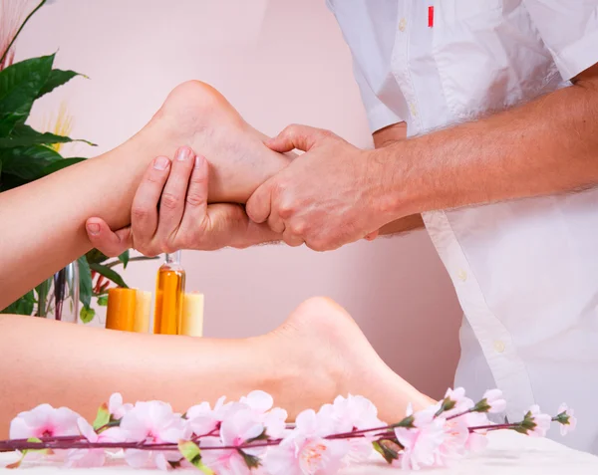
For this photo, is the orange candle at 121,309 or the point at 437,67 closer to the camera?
the point at 437,67

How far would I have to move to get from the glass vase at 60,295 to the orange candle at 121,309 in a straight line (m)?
about 0.10m

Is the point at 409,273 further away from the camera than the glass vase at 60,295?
yes

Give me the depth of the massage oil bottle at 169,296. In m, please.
about 1.46m

